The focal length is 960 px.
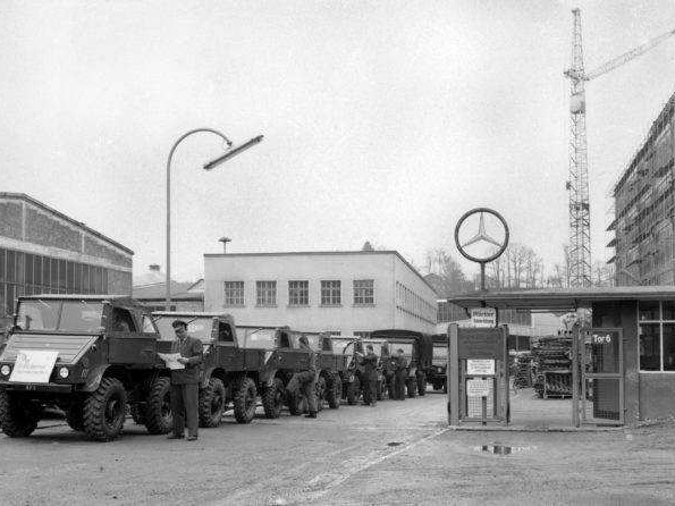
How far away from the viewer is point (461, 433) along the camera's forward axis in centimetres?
1714

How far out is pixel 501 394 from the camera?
62.4 feet

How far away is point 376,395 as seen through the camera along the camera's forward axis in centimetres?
2904

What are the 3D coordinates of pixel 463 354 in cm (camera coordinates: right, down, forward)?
(241, 194, 1836)

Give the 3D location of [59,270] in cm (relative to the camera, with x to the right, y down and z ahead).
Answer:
(-1333, 84, 4623)

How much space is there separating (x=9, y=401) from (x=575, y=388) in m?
10.0

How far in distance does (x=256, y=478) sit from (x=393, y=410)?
15.3 meters

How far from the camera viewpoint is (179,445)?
14.5 m

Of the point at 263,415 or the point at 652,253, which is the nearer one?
the point at 263,415

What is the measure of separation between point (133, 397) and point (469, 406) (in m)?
6.77

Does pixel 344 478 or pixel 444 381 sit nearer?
pixel 344 478

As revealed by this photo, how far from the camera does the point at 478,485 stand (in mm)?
10348

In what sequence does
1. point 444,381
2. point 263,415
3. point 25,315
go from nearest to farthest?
point 25,315 < point 263,415 < point 444,381

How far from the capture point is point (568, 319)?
38180 mm

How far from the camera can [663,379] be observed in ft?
61.4

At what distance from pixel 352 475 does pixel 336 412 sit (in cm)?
1341

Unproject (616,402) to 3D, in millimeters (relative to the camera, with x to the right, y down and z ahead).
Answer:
(5640, 3015, 19395)

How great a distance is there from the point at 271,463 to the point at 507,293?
23.7ft

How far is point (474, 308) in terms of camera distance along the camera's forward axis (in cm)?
1879

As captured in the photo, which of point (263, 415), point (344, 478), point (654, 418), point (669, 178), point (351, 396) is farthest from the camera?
point (669, 178)

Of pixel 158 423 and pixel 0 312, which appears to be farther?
pixel 0 312

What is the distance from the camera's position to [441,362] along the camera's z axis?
133 ft

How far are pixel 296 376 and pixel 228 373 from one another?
283 centimetres
